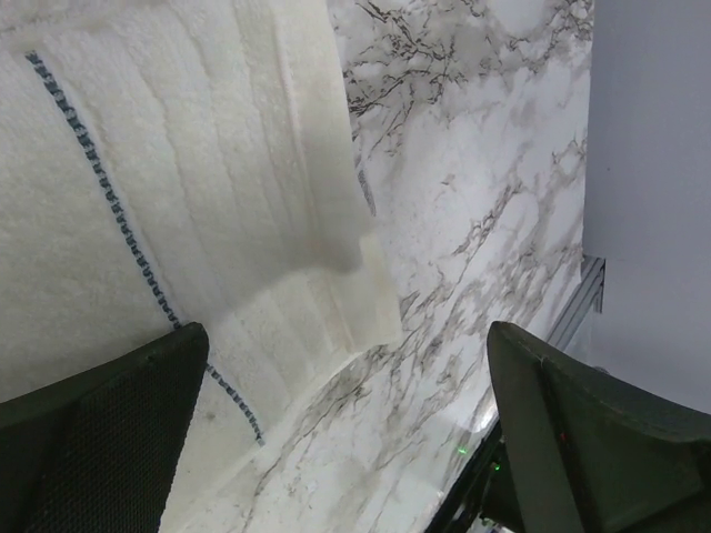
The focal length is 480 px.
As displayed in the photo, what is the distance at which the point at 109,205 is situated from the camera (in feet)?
0.404

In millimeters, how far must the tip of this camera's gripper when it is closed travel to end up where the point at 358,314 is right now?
47

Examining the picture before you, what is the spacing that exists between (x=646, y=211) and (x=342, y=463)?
1.436 ft

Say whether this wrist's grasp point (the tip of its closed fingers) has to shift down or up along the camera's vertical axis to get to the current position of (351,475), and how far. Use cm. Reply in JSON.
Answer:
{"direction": "down", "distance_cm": 9.8}

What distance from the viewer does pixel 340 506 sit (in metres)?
0.267

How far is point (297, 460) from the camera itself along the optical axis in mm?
229

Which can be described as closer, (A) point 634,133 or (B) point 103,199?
(B) point 103,199

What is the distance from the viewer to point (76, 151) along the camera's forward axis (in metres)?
0.115

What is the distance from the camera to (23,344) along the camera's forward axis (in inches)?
4.60

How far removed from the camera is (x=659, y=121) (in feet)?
1.459

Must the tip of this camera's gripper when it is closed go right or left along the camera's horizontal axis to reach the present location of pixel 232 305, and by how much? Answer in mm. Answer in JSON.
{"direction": "left", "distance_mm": 37}

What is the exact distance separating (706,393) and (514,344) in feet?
2.084

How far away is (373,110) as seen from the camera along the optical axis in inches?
8.45

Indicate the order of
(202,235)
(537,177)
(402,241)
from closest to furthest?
(202,235)
(402,241)
(537,177)

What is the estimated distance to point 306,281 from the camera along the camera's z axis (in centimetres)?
18.1

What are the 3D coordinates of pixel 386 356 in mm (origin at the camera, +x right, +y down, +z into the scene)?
(17, 51, 269)

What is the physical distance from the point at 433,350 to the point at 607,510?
0.237 metres

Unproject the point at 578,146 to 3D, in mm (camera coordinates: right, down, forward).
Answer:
(209, -113, 444)

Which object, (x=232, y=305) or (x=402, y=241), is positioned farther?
(x=402, y=241)

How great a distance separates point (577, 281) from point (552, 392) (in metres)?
0.502

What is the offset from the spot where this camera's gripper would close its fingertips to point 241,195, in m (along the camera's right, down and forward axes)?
(-0.033, -0.042, 0.003)

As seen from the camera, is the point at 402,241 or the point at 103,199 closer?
the point at 103,199

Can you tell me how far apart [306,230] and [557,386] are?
10.4cm

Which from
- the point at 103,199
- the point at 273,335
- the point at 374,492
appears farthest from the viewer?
the point at 374,492

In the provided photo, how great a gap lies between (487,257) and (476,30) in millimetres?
149

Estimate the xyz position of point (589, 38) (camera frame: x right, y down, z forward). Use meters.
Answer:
(0.199, -0.194, 0.403)

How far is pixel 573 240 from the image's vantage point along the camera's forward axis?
0.503 m
